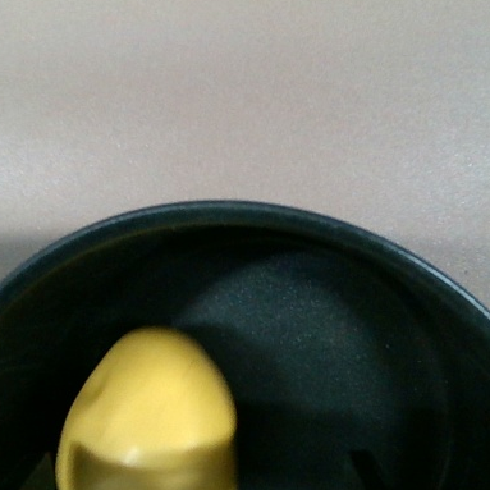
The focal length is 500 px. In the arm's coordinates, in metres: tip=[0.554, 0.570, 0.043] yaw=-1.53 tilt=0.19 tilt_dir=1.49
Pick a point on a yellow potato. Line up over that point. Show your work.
Yellow potato: at (145, 462)
Going straight down, the gripper lands at: (199, 459)
Error right in the picture ≈ -0.012 m
Error up in the picture ≈ 0.007 m
Picture right, in the arm's axes = (cos(yaw), sin(yaw)) = (cos(-1.53), sin(-1.53)) = (0.041, -0.999)
Picture up, in the arm's axes = (-sin(yaw), cos(yaw)) = (0.999, 0.041)
Move = error right * picture right + error up * picture up = -0.012 * (0.041, -0.999) + 0.007 * (0.999, 0.041) = (0.007, 0.012) m
Goal = tip + move = (0.554, 0.570) + (0.007, 0.012) = (0.561, 0.582) m
Distance to move = sqrt(0.007^2 + 0.012^2) = 0.014 m
Lined up before moving (within 0.02 m)? 0.014 < 0.02, so yes
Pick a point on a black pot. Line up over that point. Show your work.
Black pot: at (347, 347)
Going straight down, the gripper lands at: (199, 459)
Error right in the picture ≈ 0.049 m
Error up in the picture ≈ 0.031 m
Picture right, in the arm's axes = (cos(yaw), sin(yaw)) = (cos(-1.53), sin(-1.53)) = (0.041, -0.999)
Picture up, in the arm's axes = (-sin(yaw), cos(yaw)) = (0.999, 0.041)
Move = error right * picture right + error up * picture up = 0.049 * (0.041, -0.999) + 0.031 * (0.999, 0.041) = (0.033, -0.048) m
Goal = tip + move = (0.554, 0.570) + (0.033, -0.048) = (0.587, 0.522) m
Distance to move = sqrt(0.033^2 + (-0.048)^2) = 0.058 m
Lined up before moving (within 0.02 m)? 0.058 >= 0.02, so no
